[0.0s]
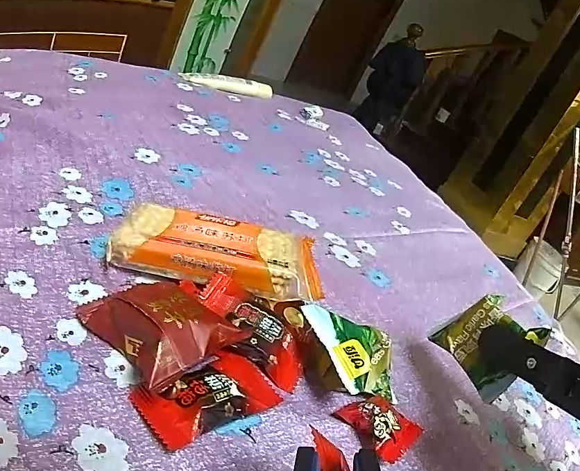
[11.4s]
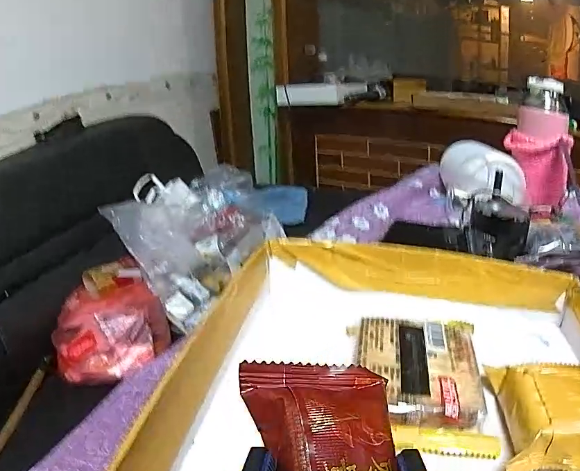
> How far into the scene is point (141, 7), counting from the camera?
1.41 meters.
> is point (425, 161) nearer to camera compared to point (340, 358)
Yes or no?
No.
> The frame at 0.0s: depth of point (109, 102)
0.44 meters.
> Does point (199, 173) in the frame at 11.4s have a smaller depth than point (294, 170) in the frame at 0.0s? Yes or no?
No.
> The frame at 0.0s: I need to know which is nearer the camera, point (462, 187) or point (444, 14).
Point (462, 187).
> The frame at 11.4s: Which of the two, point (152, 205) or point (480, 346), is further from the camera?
Point (152, 205).
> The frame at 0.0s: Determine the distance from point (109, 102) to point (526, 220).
2.25 meters.
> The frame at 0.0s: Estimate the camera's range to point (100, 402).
0.16 meters.
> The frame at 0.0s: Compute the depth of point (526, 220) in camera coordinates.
2.12 meters.
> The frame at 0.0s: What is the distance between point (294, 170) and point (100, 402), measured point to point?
0.34 meters.
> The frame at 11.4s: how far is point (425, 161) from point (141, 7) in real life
1.19 meters.
